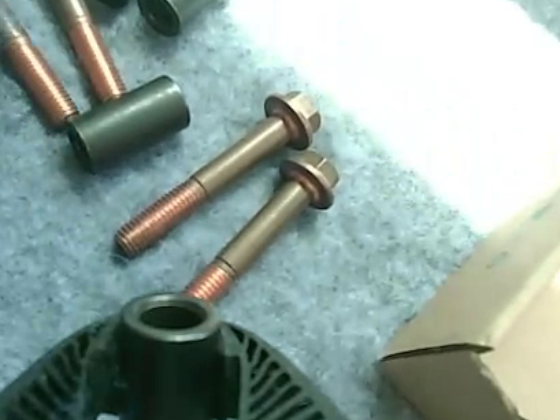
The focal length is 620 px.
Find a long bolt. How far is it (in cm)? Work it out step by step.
Position in the image: (292, 121)
Opposite edges: (136, 255), (311, 101)
Size in pixels = sqrt((311 - 136)**2 + (255 - 101)**2) = 233 px
Physical size ~ 7.2 cm
Depth = focal length * physical size / size in pixels = 620 * 7.2 / 233 = 19.2 cm
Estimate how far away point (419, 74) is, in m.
0.222
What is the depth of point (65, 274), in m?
0.177
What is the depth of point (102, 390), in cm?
10.9
